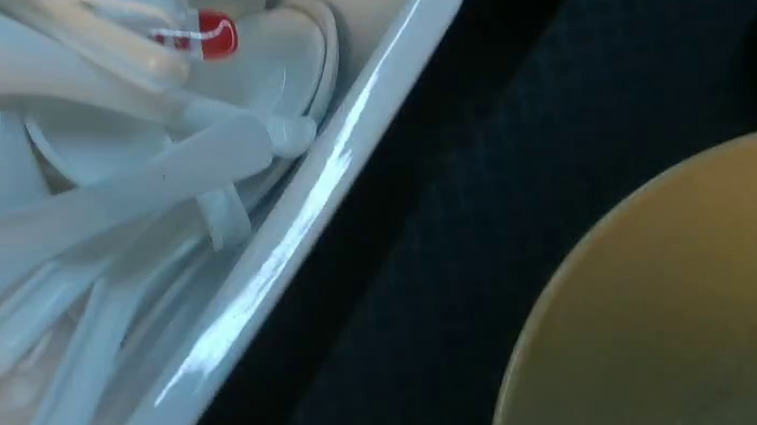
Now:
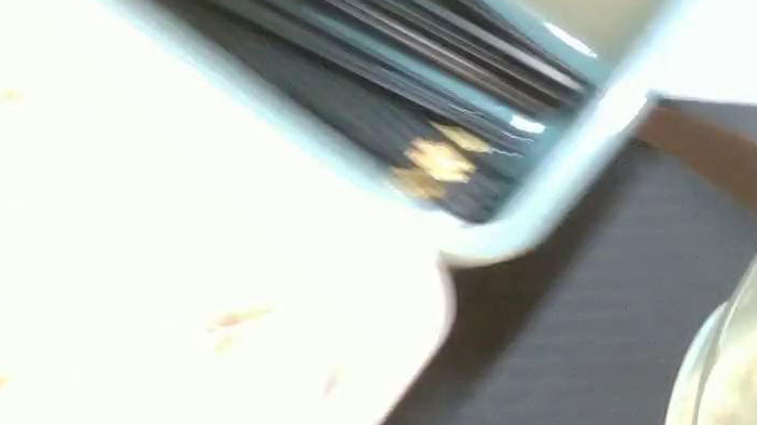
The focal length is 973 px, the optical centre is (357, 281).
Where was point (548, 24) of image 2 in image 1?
out of view
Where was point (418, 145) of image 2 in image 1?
out of view
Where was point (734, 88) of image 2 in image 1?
out of view
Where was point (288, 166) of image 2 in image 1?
out of view
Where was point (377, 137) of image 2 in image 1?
out of view
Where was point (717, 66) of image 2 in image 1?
out of view
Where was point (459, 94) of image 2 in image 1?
out of view
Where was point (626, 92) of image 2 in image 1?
out of view
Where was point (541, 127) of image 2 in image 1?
out of view
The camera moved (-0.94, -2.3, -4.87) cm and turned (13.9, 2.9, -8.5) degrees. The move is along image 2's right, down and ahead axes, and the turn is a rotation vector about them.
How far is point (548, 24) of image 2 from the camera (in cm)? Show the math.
Same point in image 1: out of view, so can't triangulate
Depth ≈ 49.0 cm
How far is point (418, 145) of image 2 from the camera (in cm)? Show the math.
Same point in image 1: out of view, so can't triangulate
Depth ≈ 45.3 cm
